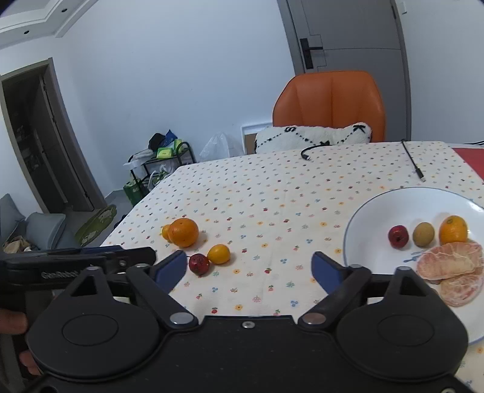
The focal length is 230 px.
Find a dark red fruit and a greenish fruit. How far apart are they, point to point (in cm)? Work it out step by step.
Dark red fruit: at (199, 264), depth ~ 25.2 cm
Greenish fruit: at (423, 233), depth ~ 18.8 cm
Offset in the image plane ~ 25.0 cm
Depth offset = 25.2 - 18.8 = 6.4 cm
Total distance = sqrt(offset in the image plane**2 + depth offset**2) = sqrt(25.0**2 + 6.4**2) = 25.8 cm
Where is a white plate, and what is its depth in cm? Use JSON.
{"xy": [375, 212], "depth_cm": 23.1}
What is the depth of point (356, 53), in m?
1.236
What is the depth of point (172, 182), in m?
0.533
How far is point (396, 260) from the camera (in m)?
0.195
